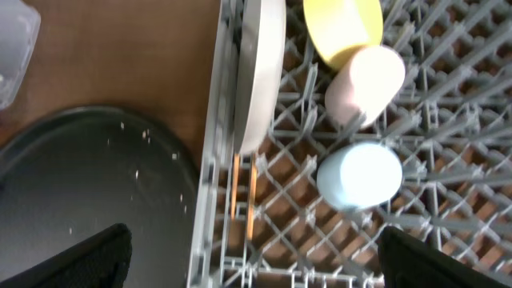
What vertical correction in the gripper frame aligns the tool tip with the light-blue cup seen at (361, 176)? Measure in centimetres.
down 5.7 cm
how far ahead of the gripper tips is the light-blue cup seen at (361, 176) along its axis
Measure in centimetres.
13.6 cm
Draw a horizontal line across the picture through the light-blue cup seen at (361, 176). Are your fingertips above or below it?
below
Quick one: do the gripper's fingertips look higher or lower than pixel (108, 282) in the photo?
higher
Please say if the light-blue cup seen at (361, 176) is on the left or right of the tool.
right
